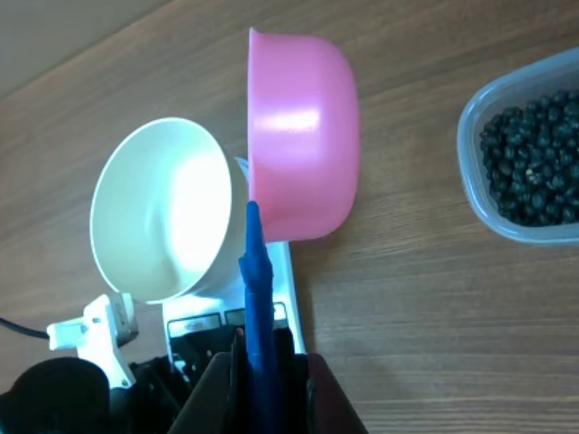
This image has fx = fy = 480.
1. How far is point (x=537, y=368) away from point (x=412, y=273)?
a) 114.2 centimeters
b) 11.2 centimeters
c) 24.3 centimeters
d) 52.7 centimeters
b
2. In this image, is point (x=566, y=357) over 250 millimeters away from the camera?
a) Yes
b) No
a
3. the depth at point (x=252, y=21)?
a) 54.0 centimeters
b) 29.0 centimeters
a
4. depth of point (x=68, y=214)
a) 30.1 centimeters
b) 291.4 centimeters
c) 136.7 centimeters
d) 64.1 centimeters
d
